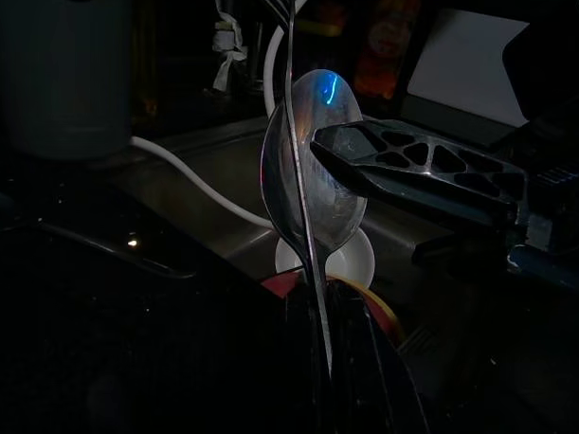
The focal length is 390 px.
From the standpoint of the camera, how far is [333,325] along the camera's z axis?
0.09 meters

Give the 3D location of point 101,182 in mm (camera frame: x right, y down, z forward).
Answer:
(-164, -30, 328)

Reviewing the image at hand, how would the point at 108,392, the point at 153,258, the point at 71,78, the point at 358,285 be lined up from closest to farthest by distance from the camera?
1. the point at 108,392
2. the point at 153,258
3. the point at 71,78
4. the point at 358,285

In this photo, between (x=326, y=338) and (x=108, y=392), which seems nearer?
(x=326, y=338)

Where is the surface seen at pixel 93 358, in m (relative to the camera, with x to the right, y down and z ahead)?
(-0.097, 0.070, 0.184)

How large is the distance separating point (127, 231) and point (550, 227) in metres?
0.26

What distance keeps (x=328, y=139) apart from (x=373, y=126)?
2.1 cm

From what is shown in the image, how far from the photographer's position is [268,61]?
1.406 ft

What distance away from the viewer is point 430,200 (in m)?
0.13

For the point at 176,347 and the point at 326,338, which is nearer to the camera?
the point at 326,338

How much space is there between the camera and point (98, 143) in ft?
1.17

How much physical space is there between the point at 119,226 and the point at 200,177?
237mm

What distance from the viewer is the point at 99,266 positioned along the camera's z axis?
24.1 centimetres

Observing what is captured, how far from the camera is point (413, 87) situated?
847mm

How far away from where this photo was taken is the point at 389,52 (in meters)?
0.72

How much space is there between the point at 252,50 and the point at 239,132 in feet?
0.38

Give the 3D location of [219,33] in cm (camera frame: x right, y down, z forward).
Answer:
(-9.8, -25.4, 52.0)

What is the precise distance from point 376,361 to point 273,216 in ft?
0.21

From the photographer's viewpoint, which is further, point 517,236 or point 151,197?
point 151,197

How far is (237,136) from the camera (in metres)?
0.55

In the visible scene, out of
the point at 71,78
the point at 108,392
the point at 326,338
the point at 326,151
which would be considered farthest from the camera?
the point at 71,78

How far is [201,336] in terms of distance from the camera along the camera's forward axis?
0.683 ft

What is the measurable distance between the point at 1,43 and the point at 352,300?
13.70 inches
